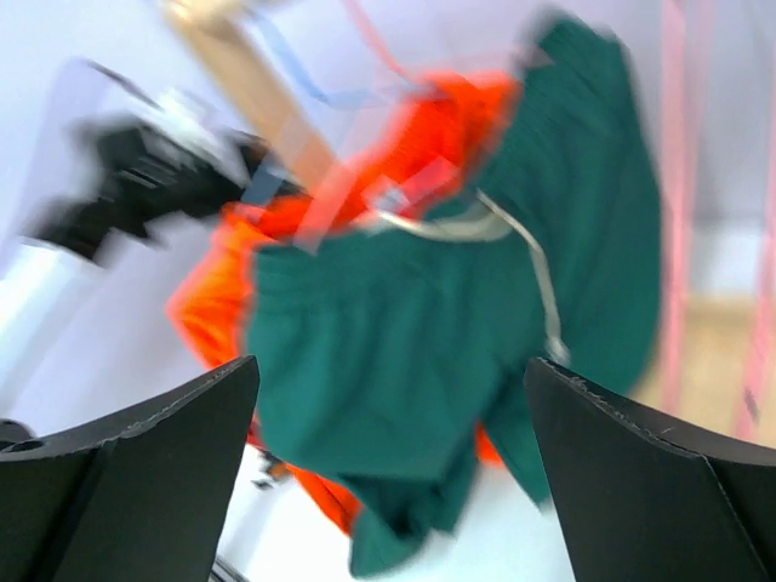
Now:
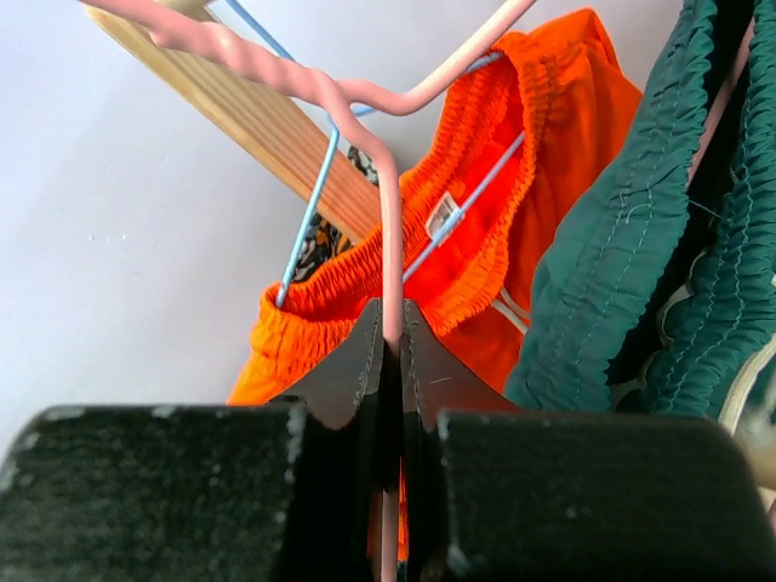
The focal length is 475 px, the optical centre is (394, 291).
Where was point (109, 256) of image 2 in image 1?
hidden
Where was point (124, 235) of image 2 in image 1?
hidden
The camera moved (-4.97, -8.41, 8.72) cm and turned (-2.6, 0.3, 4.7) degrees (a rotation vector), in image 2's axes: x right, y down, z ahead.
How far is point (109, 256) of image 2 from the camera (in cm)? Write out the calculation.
Same point in image 1: hidden, so can't triangulate
Depth by eye ≈ 70.0 cm
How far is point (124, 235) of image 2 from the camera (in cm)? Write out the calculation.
Same point in image 1: hidden, so can't triangulate
Depth by eye ≈ 71.2 cm
